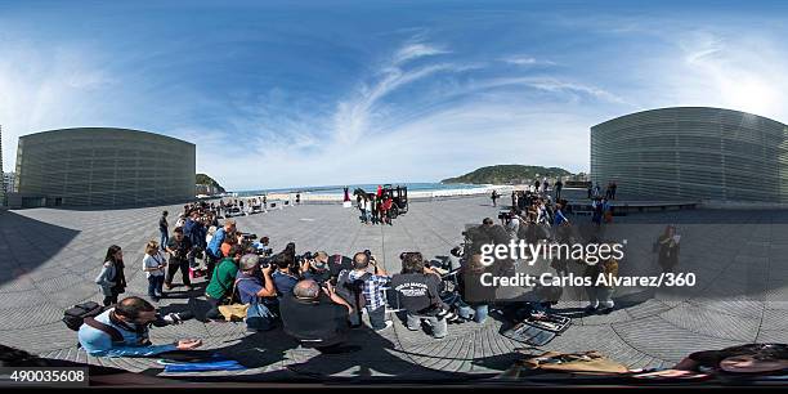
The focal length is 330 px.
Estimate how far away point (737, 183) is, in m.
3.407
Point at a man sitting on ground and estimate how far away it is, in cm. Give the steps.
Position in the image: (126, 332)
Edges: (80, 328), (201, 341)
Size in the image = sqrt((201 - 80)^2 + (341 - 328)^2) = 122 px
Physical size: about 85.0 cm
Distance = focal length * physical size / size in the image = 330 * 85.0 / 122 = 229.9 cm
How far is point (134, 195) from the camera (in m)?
3.331
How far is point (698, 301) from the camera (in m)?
2.834
